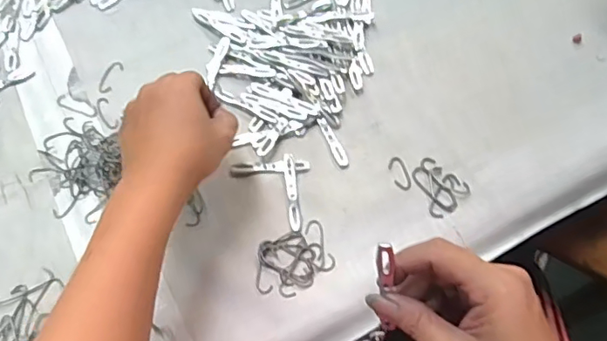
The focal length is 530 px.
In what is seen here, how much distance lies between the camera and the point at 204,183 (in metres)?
0.47

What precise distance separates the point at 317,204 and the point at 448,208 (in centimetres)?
11.2

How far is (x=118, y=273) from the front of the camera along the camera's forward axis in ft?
1.05

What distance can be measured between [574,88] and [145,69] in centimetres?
41.8

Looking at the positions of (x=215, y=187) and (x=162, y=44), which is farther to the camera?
(x=162, y=44)

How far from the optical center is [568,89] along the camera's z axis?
1.739ft

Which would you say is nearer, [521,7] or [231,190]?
[231,190]

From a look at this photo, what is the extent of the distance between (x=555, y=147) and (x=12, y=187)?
49.5cm

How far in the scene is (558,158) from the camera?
0.50 metres

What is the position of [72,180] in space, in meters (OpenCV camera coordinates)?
(-0.207, 0.009, 0.468)

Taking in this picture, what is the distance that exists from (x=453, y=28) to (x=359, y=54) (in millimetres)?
106

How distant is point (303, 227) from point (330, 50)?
7.10 inches

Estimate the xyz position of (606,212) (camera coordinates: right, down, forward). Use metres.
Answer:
(0.351, 0.049, 0.644)

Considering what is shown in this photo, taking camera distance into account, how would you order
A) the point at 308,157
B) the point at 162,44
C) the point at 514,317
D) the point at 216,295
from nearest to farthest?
1. the point at 514,317
2. the point at 216,295
3. the point at 308,157
4. the point at 162,44

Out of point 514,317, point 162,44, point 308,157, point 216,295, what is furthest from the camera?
point 162,44

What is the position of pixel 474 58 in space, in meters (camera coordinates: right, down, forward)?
(0.169, -0.111, 0.540)

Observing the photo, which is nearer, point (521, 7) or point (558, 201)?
point (558, 201)

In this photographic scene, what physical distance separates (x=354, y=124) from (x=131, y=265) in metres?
0.25

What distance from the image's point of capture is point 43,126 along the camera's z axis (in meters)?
0.49

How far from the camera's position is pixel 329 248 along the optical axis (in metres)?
0.45

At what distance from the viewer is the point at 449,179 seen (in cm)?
47.8

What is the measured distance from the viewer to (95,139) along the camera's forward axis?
0.48 metres

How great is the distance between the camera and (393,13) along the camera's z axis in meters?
0.55
